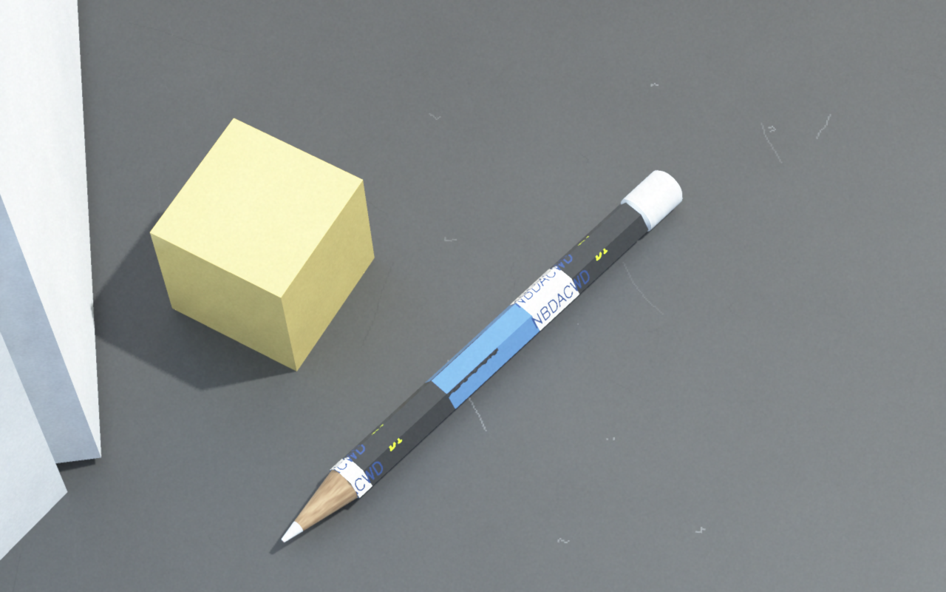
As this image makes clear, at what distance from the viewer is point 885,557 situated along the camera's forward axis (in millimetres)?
619

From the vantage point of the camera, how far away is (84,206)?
0.667 m

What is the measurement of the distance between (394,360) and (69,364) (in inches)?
3.55

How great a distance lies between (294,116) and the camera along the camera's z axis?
68.9cm

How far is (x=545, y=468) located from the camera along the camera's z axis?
0.634 metres

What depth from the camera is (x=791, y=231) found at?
0.665 m

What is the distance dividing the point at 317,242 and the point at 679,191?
100mm

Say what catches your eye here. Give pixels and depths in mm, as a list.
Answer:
- pencil (491, 348): 640 mm

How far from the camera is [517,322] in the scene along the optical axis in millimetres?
644

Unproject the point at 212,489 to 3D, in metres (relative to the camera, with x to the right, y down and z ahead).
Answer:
(-0.065, 0.048, 0.635)

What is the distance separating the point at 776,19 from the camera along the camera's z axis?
698mm

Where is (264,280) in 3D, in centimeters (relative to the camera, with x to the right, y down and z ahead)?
(-5.0, -0.4, 62.0)

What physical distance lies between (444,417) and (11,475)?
10.7 centimetres

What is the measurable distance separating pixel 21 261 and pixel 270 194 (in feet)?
0.307

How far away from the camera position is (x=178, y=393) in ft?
2.130

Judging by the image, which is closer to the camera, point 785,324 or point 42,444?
point 42,444
